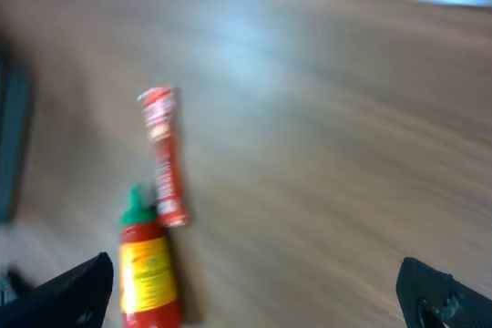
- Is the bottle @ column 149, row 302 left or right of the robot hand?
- From the hand's current position, the bottle @ column 149, row 302 is to the left.
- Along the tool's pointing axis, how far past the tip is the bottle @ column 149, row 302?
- Projected onto the approach axis, the distance from the fingertips to the bottle @ column 149, row 302 comes to 15.1 cm.
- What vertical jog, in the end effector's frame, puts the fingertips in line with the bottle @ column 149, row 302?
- In the gripper's frame, the vertical correction needed to align with the bottle @ column 149, row 302 is 19.4 cm down.
